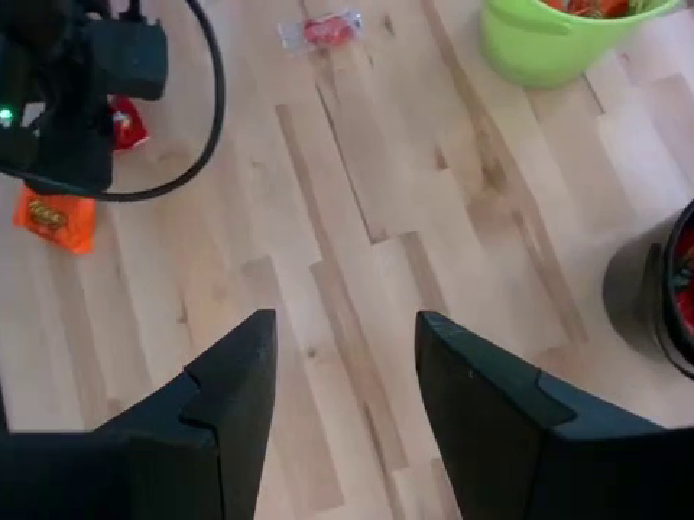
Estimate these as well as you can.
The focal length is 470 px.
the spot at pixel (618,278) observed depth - 378 mm
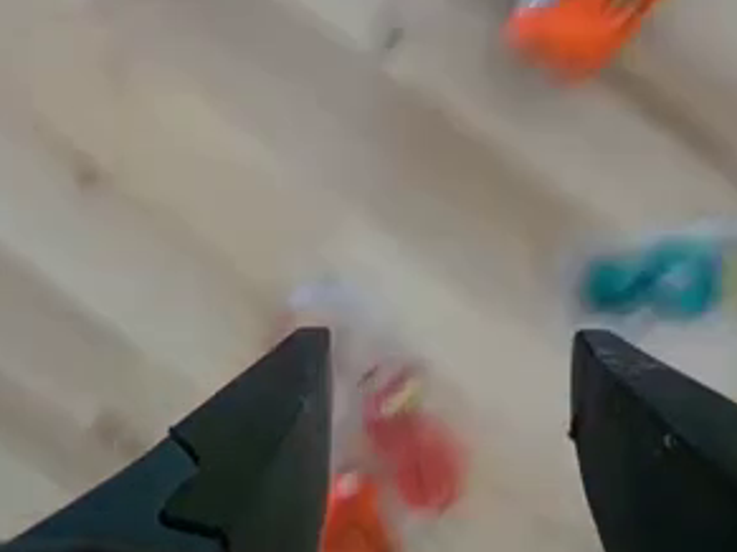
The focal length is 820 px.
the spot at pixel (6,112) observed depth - 291 mm
